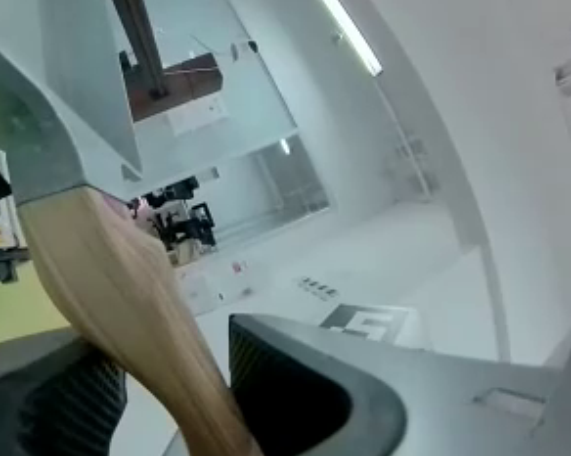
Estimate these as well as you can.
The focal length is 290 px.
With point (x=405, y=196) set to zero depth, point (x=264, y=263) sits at -110 centimeters.
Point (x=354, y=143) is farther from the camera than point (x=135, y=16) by 287 centimeters.
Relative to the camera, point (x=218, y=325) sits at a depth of 195 centimeters.
